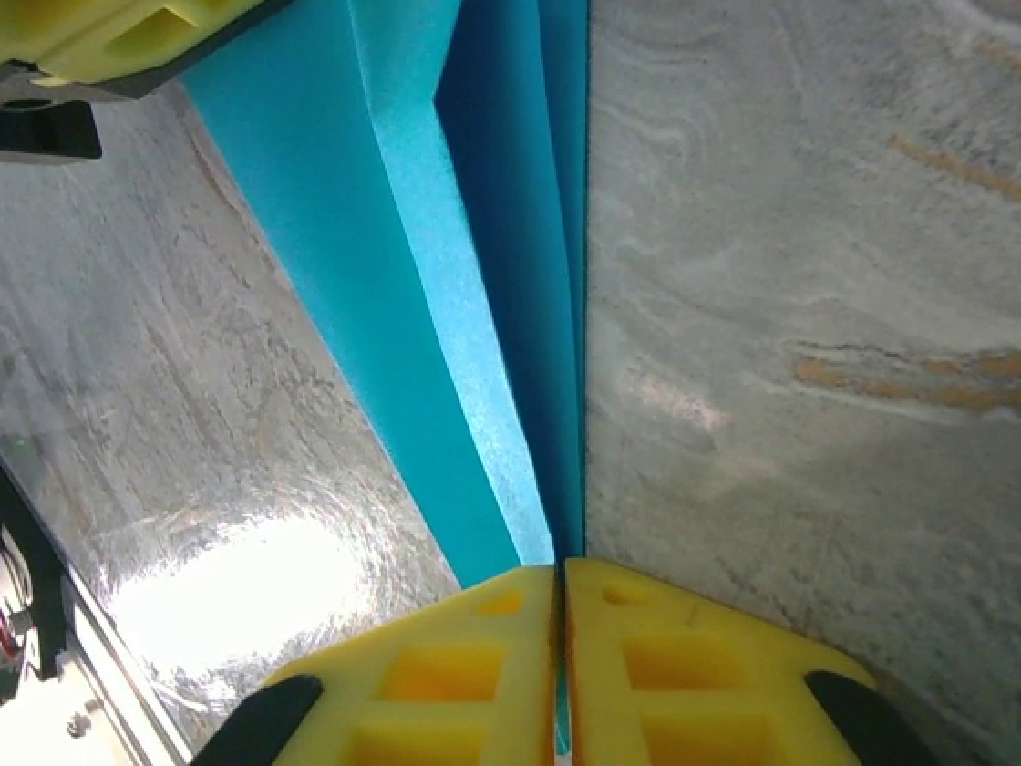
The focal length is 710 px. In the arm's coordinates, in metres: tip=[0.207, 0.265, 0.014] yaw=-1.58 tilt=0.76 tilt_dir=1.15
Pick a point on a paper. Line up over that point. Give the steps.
Paper: at (502, 256)
Spot straight below the gripper: (578, 591)
Gap right in the image ≈ -0.007 m
Gap up in the image ≈ 0.044 m
Image right, in the arm's axes = (cos(yaw), sin(yaw)) = (cos(-1.58), sin(-1.58)) = (-0.009, -1.000)
Image up, in the arm's axes = (-sin(yaw), cos(yaw)) = (1.000, -0.009)
Move = gap right · image right + gap up · image up = -0.007 · (-0.009, -1.000) + 0.044 · (1.000, -0.009) = (0.044, 0.007) m
New position = tip + move = (0.207, 0.265) + (0.044, 0.007) = (0.251, 0.272) m
Length of the move = √(0.044² + 0.007²) = 0.045 m
Lined up before the move (within 0.02 m)? 0.045 ≥ 0.02, so no
